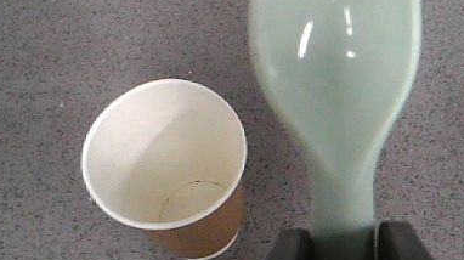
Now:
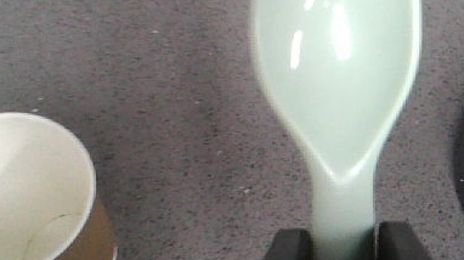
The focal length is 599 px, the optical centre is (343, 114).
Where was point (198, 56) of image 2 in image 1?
hidden
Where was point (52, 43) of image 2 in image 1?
[205, 22]
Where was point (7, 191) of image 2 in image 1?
[159, 151]
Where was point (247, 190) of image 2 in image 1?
hidden
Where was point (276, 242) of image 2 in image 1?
on the gripper
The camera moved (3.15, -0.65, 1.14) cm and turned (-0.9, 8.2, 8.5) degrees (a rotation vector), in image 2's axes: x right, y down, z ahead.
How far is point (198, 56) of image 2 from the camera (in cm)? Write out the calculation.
Same point in image 1: hidden, so can't triangulate
Depth ~ 50.2 cm
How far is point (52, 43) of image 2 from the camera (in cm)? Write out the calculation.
Same point in image 1: (205, 22)
Lens distortion: small
Corrected for the turn = (205, 22) rotated by (0.9, -8.2, -8.5) degrees = (97, 37)
Shift in x = 97 - 52 = 45 px
Pixels from centre = 97 - 343 = -246 px
Depth = (focal length * move right - pixels from centre * move ahead) / shift = (599 * 3.15 - (-246) * 1.14) / 45 = (1886.85 - (-280.44)) / 45 = 2167.29 / 45 = 48.2 cm
